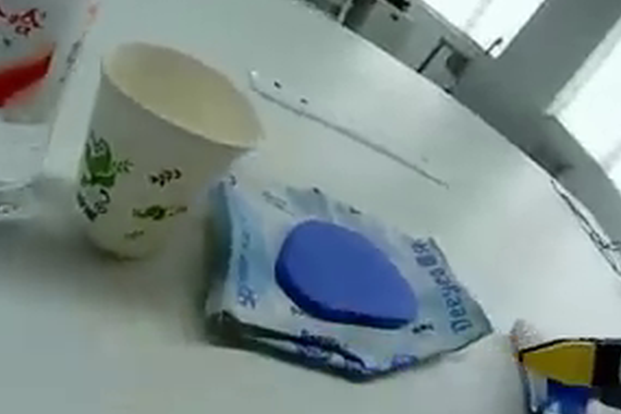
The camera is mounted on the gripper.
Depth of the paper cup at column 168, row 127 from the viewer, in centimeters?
15.8 centimeters
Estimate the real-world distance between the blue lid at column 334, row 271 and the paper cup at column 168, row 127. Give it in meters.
0.147 meters
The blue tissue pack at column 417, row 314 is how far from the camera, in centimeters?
29.1 centimeters
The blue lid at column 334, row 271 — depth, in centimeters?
26.9 centimeters
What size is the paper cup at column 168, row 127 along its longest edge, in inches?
3.5 inches
